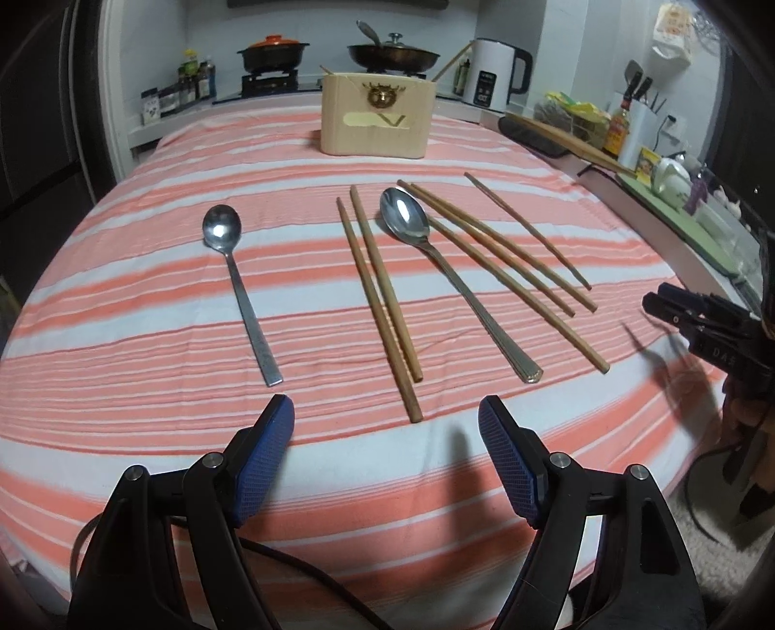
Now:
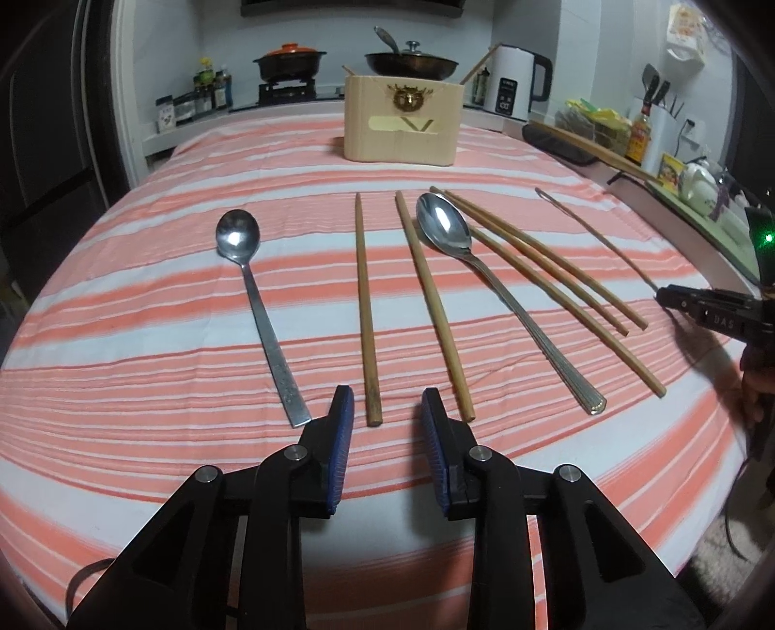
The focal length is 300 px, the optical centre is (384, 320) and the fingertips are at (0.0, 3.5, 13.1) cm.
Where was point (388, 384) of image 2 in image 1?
[347, 351]
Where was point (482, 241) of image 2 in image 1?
[439, 230]
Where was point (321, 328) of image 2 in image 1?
[294, 306]
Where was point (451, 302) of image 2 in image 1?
[405, 284]
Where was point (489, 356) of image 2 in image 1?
[435, 330]
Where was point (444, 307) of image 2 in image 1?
[394, 289]
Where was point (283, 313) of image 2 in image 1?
[261, 295]
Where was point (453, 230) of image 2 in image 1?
[412, 221]
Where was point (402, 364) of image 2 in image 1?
[360, 334]
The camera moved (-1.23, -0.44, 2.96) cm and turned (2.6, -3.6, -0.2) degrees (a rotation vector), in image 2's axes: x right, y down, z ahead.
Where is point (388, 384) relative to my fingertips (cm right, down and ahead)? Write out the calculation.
Same point in image 1: (347, 351)
Lens distortion: small
Without the rotation = (347, 351) rotated by (-2.6, 3.6, 0.2) degrees = (366, 365)
Disparity in x = 366 - 388 = -22 px
Pixels from centre = 366 - 384 = -18 px
Depth = (focal length * move right - pixels from centre * move ahead) / disparity = (300 * (-1.23) - (-18) * 2.96) / (-22) = (-369 - (-53.28)) / (-22) = -315.72 / (-22) = 14.4 cm
Right of the camera = (x - centre x) * depth / focal length = (388 - 384) * 14.4 / 300 = 0.2 cm
Down from the camera = (y - centre y) * depth / focal length = (384 - 320) * 14.4 / 300 = 3.1 cm
From the fingertips = (right, down, depth) - fingertips = (0.2, 3.1, 14.4) - (0.0, 3.5, 13.1) = (0.2, -0.4, 1.3) cm
Is that point where the fingertips would close? maybe
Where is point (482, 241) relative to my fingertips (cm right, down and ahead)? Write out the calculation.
Same point in image 1: (439, 230)
Lens distortion: too large to triangulate
Depth ~ 22.5 cm
Right of the camera ~ 7.8 cm
Down from the camera ~ -6.4 cm
From the fingertips = (right, down, depth) - fingertips = (7.8, -6.4, 22.5) - (0.0, 3.5, 13.1) = (7.8, -9.9, 9.4) cm
Is that point where the fingertips would close? no
